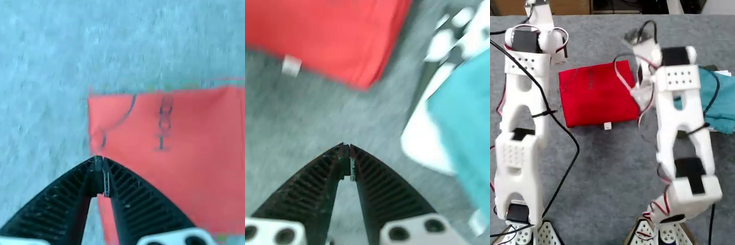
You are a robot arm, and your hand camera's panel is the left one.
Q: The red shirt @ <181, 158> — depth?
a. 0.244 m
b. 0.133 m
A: a
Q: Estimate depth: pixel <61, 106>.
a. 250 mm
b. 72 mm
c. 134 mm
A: a
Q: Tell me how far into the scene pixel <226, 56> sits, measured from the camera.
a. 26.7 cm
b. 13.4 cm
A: a
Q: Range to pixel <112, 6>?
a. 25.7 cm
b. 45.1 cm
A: a
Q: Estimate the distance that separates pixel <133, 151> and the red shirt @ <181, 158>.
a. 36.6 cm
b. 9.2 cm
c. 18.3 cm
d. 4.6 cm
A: d
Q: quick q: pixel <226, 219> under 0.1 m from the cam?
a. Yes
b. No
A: b
